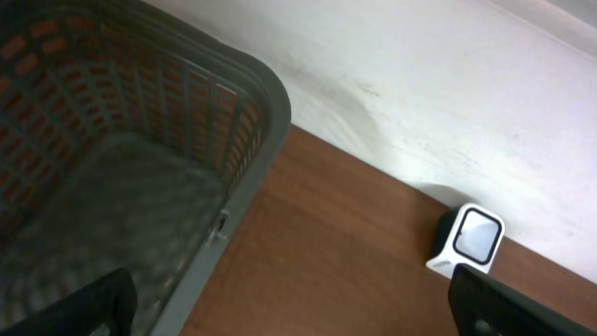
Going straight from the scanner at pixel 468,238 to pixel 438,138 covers 18.3 centimetres.
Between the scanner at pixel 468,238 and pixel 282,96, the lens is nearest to pixel 282,96.
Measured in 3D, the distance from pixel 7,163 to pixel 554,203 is 79.4 centimetres.
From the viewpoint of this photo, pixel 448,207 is 65.7 centimetres away.
